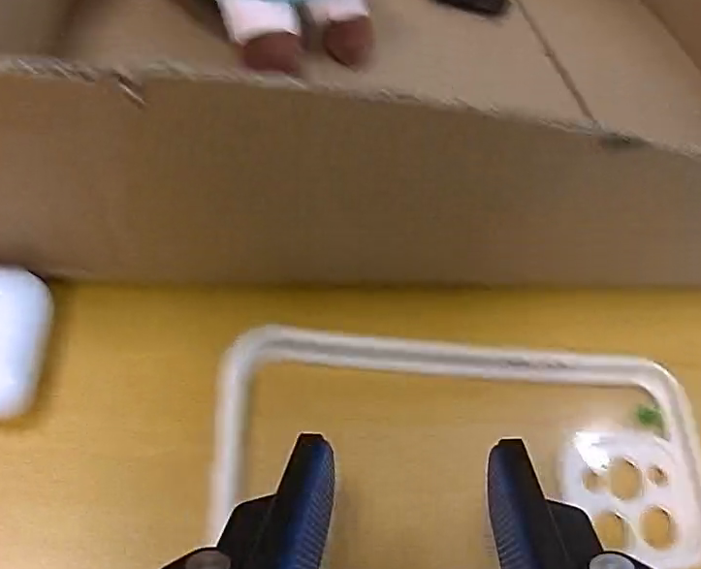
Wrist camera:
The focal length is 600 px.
Along the viewing direction, how far away is point x=444, y=126?
A: 240 mm
B: 125 mm
-> B
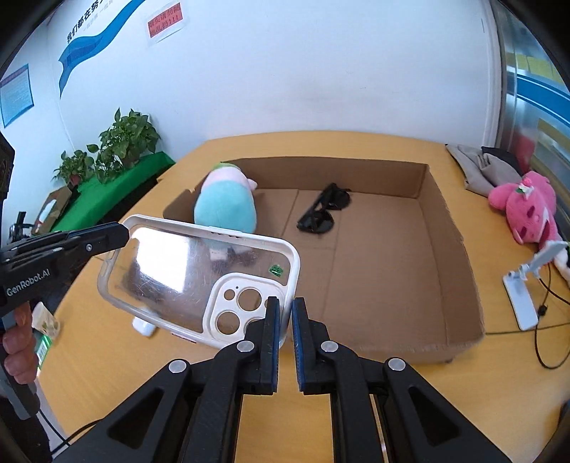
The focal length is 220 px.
Along the viewing direction, how far away is point x=159, y=83?
A: 178 mm
B: 367 mm
C: 755 mm
-> C
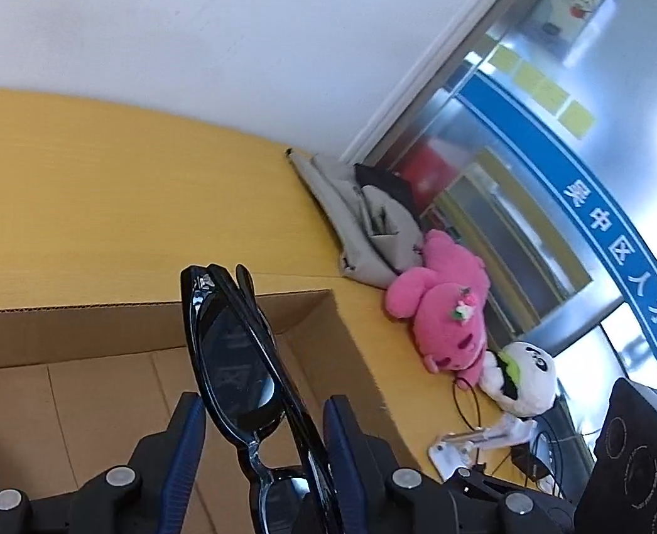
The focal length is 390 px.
Along the viewing direction, how far away is point x=591, y=320?
A: 693 mm
B: 1297 mm
C: 2428 mm
D: 370 mm
-> A
